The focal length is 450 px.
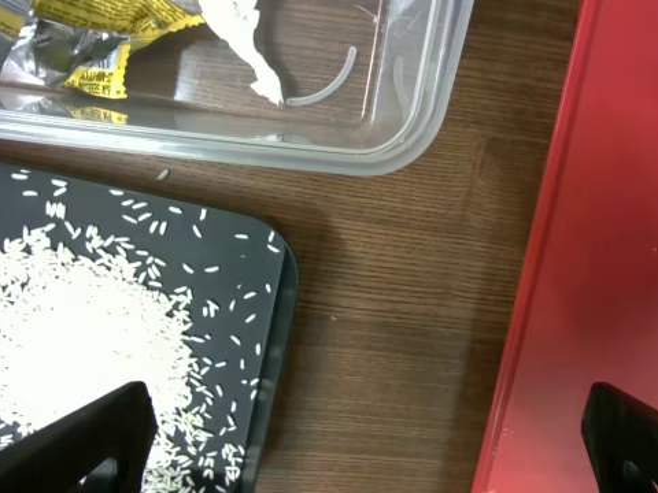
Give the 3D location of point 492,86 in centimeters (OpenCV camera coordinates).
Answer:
(7.6, -7.4, 20.0)

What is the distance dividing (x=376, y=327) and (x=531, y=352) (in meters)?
0.086

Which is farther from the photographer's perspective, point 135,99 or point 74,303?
point 74,303

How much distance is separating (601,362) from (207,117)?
0.240 metres

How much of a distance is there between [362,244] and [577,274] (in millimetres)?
114

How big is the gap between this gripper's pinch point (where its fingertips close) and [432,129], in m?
0.066

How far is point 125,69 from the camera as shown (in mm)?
197

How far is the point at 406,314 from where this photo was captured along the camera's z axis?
228 millimetres

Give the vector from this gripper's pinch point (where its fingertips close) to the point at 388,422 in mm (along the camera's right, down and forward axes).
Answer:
(25, 64, 150)

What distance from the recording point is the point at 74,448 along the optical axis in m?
0.075

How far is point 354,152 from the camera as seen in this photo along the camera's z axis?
114 mm

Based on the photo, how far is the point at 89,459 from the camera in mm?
79

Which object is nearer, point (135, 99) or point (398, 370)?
point (135, 99)

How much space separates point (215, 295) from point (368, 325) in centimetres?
7.7

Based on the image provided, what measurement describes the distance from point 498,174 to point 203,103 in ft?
0.460

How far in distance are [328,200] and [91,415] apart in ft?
0.489

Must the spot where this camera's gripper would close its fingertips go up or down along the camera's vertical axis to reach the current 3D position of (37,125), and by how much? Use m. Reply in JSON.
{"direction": "up", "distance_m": 0.067}

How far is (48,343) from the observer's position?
23.0cm

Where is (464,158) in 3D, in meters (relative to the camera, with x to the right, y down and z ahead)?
(0.065, -0.042, 0.208)

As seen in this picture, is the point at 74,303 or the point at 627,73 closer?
the point at 627,73

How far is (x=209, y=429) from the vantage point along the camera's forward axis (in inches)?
9.52

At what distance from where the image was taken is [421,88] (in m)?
0.104

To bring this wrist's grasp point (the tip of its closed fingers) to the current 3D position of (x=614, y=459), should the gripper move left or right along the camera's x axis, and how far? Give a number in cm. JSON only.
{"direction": "right", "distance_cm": 4.6}

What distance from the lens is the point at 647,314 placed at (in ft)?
0.737

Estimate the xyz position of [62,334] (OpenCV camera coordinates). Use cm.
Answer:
(-12.9, 4.3, 22.8)
